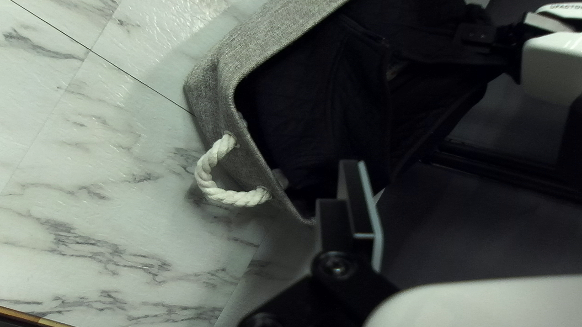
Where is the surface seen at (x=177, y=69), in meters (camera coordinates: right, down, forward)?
(-0.127, -0.106, 0.543)

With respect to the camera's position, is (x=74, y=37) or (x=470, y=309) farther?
(x=74, y=37)

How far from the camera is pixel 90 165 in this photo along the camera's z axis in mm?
517

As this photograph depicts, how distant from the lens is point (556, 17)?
0.44 m

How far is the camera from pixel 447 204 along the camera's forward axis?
703 mm

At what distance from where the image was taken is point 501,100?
28.49 inches

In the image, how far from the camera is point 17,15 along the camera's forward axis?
45.2 cm

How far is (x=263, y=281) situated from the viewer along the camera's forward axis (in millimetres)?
671

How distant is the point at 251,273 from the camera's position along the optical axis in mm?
658

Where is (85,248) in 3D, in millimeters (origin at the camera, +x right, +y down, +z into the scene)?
(-227, 94, 533)

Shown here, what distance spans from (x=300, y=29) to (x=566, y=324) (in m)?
0.44

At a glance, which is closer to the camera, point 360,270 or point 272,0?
point 360,270

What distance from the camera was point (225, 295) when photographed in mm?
642

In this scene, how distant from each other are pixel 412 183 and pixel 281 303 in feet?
2.25

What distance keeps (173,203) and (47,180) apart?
138 mm

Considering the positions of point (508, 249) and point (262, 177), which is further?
point (508, 249)

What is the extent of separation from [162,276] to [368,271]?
528 millimetres

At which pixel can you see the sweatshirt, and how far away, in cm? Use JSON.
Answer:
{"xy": [317, 92], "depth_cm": 49.1}
